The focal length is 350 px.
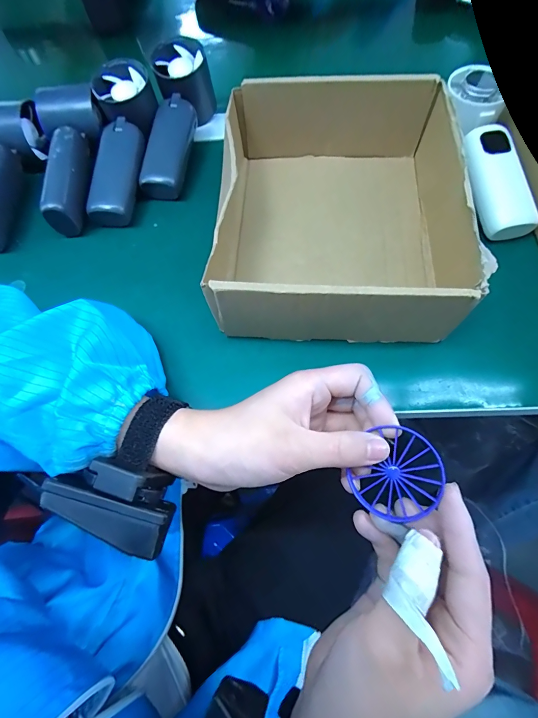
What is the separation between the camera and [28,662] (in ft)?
0.559

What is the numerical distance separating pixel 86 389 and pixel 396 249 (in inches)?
10.29

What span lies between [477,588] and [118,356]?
0.228 metres

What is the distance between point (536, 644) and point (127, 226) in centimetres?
80.7

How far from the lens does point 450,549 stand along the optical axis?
6.79 inches

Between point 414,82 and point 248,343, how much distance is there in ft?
0.837

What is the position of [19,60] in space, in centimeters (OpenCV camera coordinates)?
(-46.6, -55.7, 64.6)

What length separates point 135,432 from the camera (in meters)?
0.206

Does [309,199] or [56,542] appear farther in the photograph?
[56,542]

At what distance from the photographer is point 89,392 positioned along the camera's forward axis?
19.8 cm

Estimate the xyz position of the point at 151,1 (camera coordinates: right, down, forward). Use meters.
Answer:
(-0.190, -0.578, 0.559)

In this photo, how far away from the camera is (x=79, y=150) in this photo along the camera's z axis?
32.2cm

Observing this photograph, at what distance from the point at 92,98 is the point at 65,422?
1.032 feet

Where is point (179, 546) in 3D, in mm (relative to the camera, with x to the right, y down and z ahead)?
(-102, 212, 391)

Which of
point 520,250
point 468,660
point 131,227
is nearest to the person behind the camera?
point 468,660

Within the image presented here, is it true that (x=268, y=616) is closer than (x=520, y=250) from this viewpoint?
No

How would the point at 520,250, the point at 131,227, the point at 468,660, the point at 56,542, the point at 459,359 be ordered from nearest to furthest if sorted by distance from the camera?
the point at 468,660
the point at 459,359
the point at 520,250
the point at 131,227
the point at 56,542

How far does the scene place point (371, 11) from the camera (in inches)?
25.31

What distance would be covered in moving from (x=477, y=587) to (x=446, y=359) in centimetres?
15.1

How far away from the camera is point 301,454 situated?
182mm

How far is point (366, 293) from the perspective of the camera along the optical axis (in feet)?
0.679

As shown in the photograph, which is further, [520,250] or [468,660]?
[520,250]

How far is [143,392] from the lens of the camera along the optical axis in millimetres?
215
